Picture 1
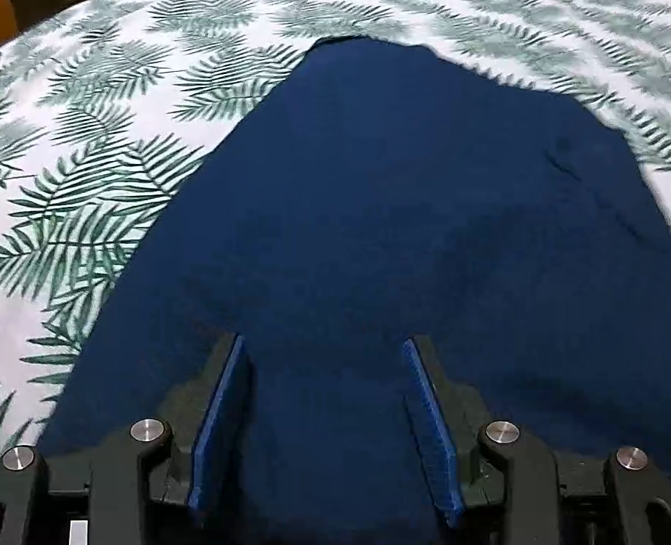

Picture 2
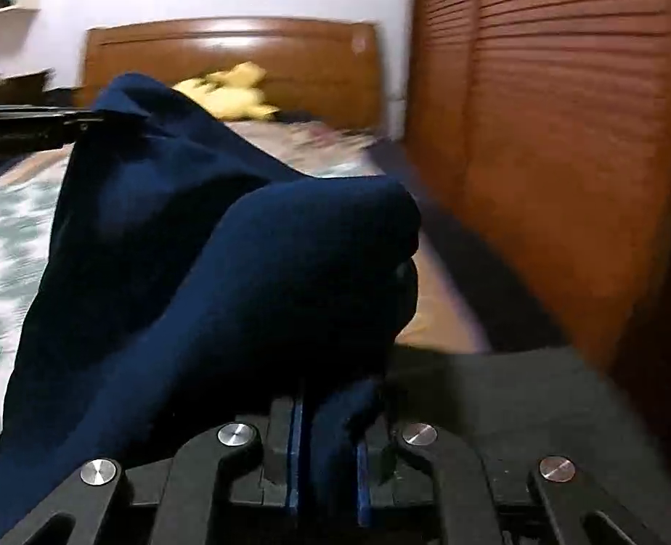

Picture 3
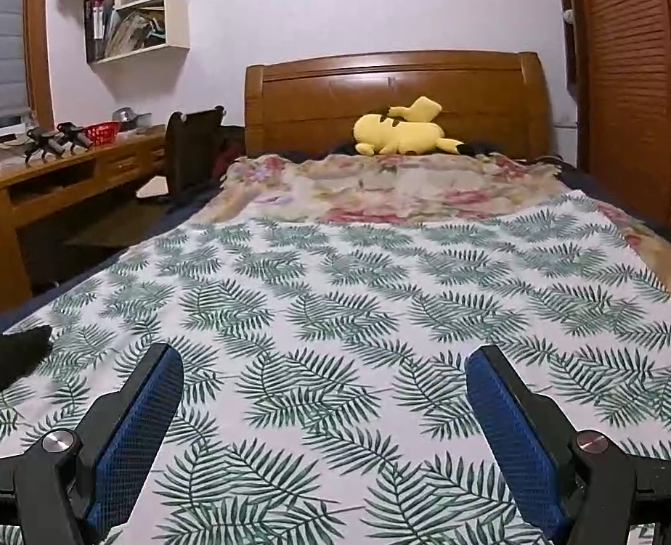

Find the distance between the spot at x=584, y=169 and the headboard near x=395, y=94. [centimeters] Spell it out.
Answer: Ninety-seven centimetres.
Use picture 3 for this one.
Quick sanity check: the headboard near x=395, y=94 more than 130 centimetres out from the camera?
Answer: Yes.
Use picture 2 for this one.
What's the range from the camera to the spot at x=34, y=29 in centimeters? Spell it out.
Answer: One hundred fifty-two centimetres.
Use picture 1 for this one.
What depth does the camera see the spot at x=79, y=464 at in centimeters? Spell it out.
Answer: Seven centimetres.
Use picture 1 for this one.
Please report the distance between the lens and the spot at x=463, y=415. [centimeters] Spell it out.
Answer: Nine centimetres.
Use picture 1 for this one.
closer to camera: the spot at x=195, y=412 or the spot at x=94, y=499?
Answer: The spot at x=94, y=499.
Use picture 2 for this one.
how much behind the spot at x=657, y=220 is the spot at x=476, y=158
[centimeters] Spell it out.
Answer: Forty-five centimetres.
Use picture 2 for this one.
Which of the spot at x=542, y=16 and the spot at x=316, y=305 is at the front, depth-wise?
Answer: The spot at x=316, y=305.
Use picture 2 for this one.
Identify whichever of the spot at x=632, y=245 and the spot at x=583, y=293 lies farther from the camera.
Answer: The spot at x=583, y=293.
